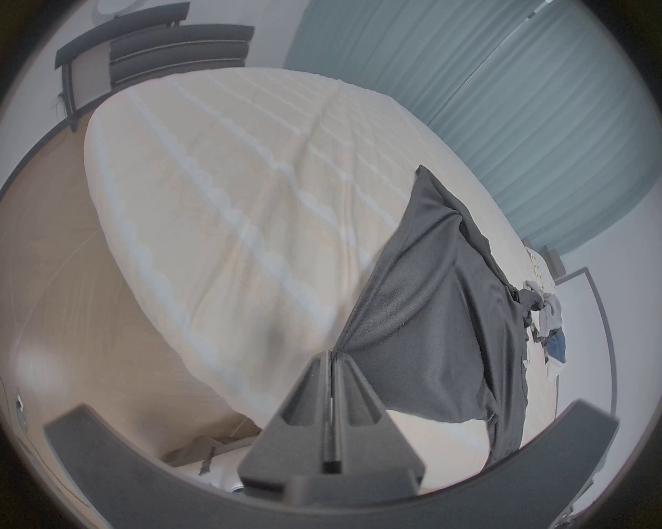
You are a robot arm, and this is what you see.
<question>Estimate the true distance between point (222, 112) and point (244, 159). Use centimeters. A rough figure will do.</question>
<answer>12 cm.</answer>
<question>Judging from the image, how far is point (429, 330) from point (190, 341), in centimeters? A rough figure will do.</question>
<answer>19 cm.</answer>
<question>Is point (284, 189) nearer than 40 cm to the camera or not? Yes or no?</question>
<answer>Yes.</answer>
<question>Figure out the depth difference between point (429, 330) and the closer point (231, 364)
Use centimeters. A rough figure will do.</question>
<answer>6 cm.</answer>
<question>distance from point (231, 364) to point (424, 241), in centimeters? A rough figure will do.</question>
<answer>23 cm.</answer>
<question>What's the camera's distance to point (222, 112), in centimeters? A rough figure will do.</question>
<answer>17 cm.</answer>
